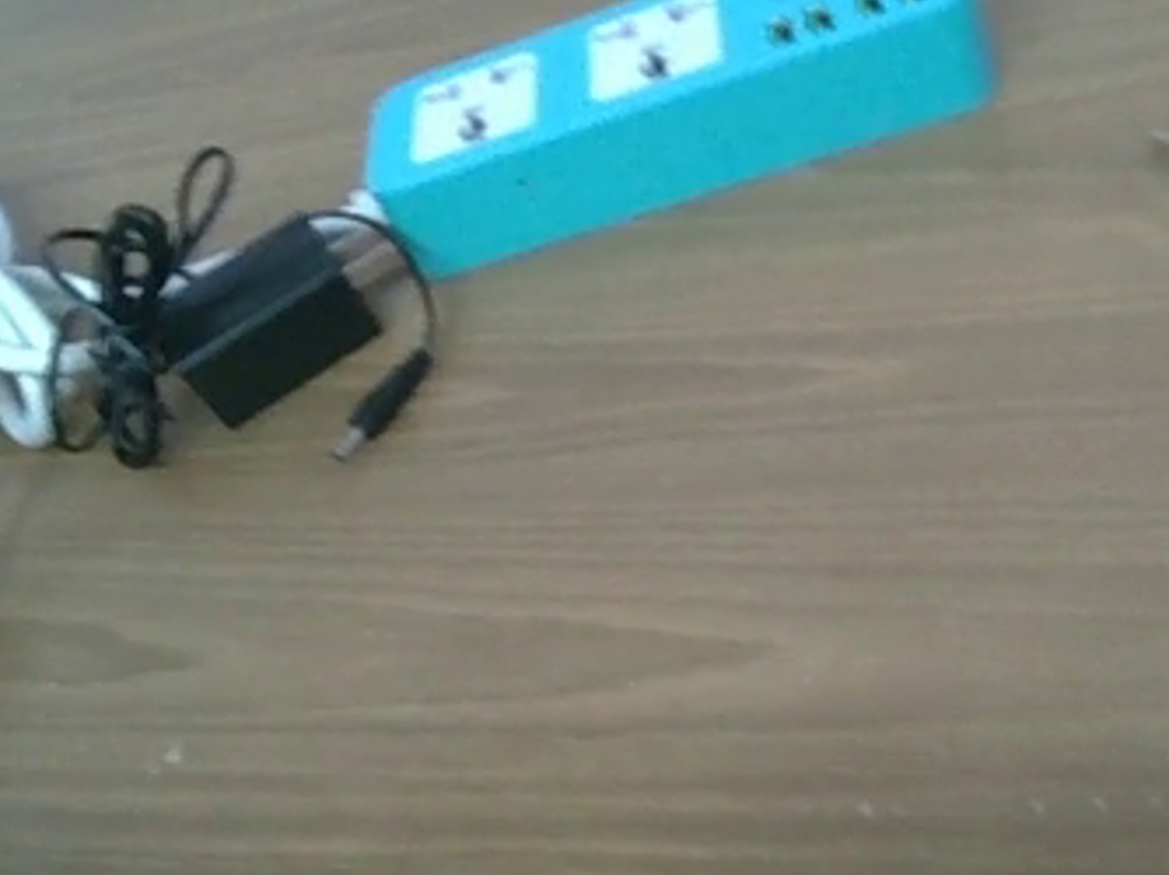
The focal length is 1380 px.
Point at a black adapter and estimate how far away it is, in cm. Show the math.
Pixel: (253, 327)
Edge pixels: (180, 374), (342, 269)
Apparent span = sqrt((342 - 180)**2 + (374 - 269)**2) = 193 px
Actual span ~ 4.8 cm
Distance from the camera = focal length * actual span / apparent span = 1380 * 4.8 / 193 = 34.3 cm
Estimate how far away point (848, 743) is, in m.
0.246
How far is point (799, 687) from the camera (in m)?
0.256
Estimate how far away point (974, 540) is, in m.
0.262
